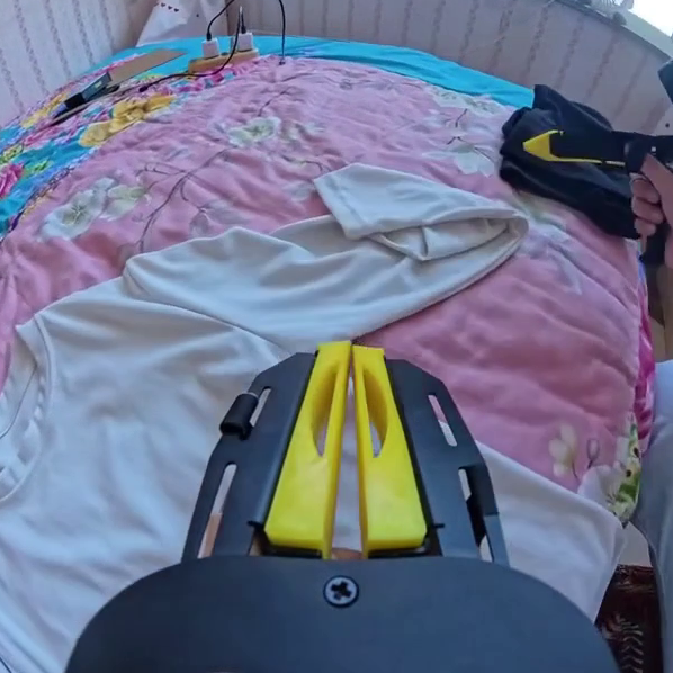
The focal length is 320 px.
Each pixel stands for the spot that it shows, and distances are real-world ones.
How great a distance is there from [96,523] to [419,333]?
354 mm

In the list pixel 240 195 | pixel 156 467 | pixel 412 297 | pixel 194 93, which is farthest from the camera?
pixel 194 93

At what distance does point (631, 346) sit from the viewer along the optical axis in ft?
1.012

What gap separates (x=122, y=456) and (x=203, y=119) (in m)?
0.629

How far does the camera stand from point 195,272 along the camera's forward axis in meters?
0.335

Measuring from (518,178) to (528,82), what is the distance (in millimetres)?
1255

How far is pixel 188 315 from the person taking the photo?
30.5cm

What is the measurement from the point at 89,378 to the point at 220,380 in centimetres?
15.5

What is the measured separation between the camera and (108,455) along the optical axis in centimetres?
24.4

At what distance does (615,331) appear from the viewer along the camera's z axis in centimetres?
31.0

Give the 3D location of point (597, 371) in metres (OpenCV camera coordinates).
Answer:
(0.290, 0.039, 0.280)

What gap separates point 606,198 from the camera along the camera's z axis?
371 mm

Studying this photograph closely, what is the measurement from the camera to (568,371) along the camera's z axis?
279 millimetres

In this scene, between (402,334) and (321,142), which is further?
(321,142)

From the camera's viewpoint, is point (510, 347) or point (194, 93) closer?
point (510, 347)

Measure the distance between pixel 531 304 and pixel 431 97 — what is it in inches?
24.10

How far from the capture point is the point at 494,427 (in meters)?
0.257

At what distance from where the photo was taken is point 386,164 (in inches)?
17.23

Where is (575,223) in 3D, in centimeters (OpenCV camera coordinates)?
(37.8, -18.3, 39.9)

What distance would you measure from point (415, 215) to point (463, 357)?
196 mm

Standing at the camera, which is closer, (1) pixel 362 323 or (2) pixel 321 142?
(1) pixel 362 323

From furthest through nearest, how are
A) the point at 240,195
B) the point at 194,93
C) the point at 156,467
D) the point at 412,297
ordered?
the point at 194,93
the point at 240,195
the point at 412,297
the point at 156,467

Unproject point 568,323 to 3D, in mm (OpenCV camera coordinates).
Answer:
(265, -16, 304)
